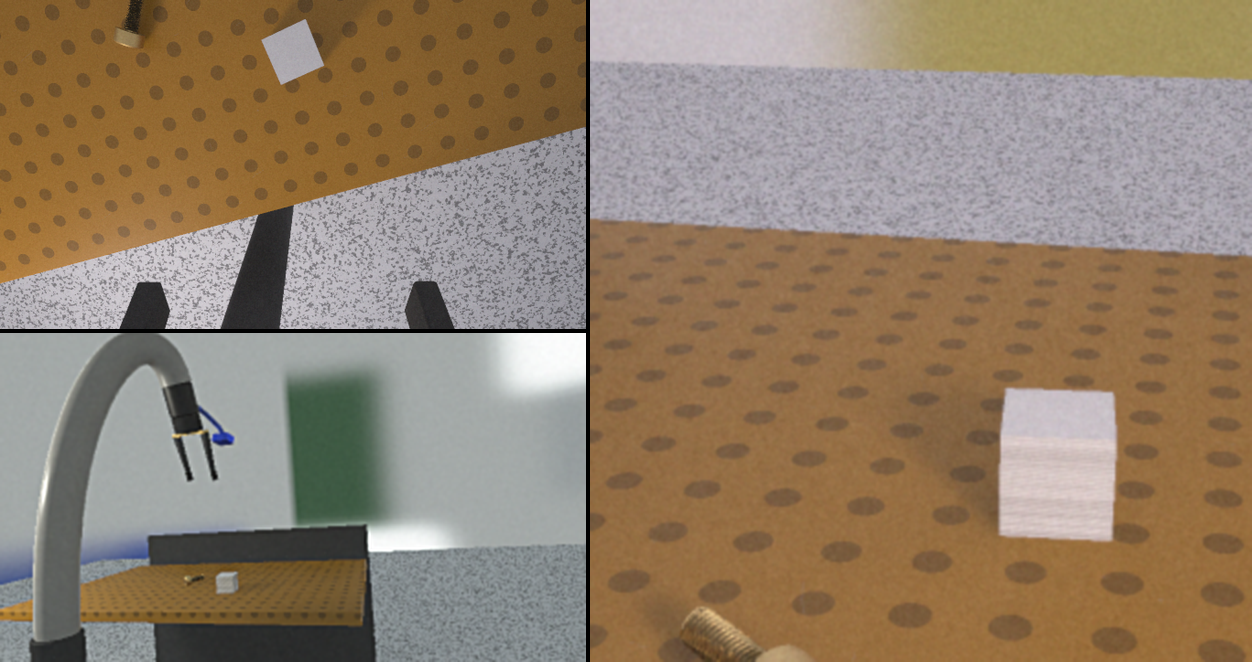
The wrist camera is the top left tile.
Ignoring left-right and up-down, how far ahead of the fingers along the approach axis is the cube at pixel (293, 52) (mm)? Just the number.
279

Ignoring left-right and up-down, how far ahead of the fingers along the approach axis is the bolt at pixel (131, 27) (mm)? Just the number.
323

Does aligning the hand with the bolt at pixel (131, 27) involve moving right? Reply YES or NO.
NO

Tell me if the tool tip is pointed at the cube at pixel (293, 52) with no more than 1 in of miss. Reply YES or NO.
YES

